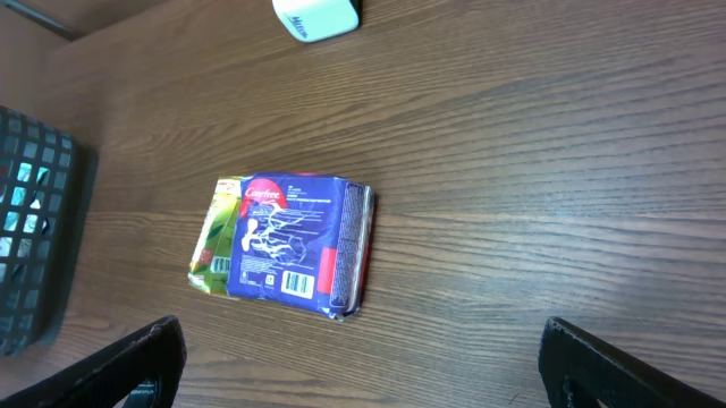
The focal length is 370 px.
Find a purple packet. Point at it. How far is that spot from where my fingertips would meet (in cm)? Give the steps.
Where the fingertips would meet: at (358, 337), depth ≈ 9.5 cm
Purple packet: at (306, 213), depth ≈ 32.9 cm
Ahead = object depth − fingertip depth = 32.9 − 9.5 = 23.4 cm
Right of the fingertips ≈ -4.7 cm
Down from the fingertips ≈ -2.5 cm
Distance = √(ahead² + right² + down²) = √(23.4² + (-4.7)² + (-2.5)²) = 24.0 cm
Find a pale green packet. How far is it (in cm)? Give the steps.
Pixel: (212, 251)
Edge pixels: (206, 292), (223, 177)
Size in pixels = √((223 − 206)² + (292 − 177)²) = 116 px
Physical size ≈ 12.9 cm
Depth = focal length × physical size / size in pixels = 370 × 12.9 / 116 = 41.1 cm
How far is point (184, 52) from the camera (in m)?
0.58
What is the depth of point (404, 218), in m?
0.35
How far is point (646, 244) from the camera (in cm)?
25.7
